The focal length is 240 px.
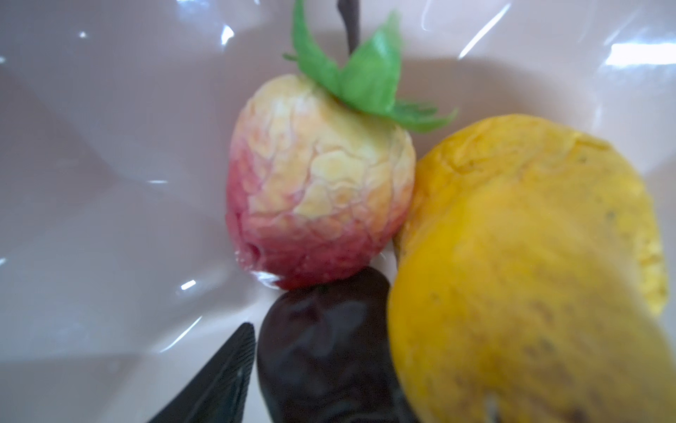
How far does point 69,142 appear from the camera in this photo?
0.06 meters

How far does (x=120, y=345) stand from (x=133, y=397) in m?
0.02

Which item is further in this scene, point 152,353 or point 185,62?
point 152,353

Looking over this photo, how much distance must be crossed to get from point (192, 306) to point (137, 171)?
0.180 ft

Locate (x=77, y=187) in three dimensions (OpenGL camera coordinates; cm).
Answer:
(-7.0, 0.5, -6.5)

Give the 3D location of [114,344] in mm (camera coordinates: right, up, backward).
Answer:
(-78, -46, -84)

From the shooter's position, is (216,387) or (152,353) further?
(152,353)

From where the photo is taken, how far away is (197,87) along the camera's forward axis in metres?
0.07

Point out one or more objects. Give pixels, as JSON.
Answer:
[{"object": "yellow-orange fruit", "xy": [530, 274]}, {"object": "dark fruit", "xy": [321, 351]}]

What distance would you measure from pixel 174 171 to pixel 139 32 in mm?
34

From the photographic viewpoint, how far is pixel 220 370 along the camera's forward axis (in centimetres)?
7.2

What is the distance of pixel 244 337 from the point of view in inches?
3.43

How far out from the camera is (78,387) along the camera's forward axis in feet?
0.25

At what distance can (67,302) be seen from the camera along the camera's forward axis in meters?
0.07

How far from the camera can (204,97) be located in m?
0.07

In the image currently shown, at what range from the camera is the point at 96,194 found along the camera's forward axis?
6.8 centimetres
